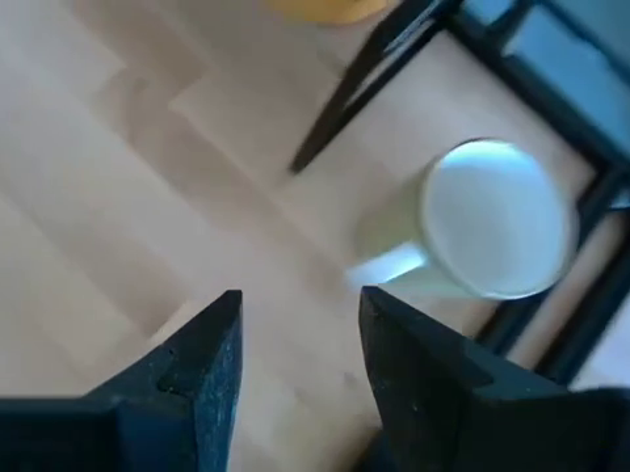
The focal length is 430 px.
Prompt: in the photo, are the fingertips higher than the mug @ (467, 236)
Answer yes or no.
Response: no

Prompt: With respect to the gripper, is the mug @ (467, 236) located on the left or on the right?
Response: right

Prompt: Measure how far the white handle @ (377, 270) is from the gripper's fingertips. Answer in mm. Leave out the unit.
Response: 150

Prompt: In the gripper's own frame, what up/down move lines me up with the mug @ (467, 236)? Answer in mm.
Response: down: 25

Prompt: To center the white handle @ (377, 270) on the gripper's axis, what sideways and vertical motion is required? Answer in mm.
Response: right: 56, then down: 49

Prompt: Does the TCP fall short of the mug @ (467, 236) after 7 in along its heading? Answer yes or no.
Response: no

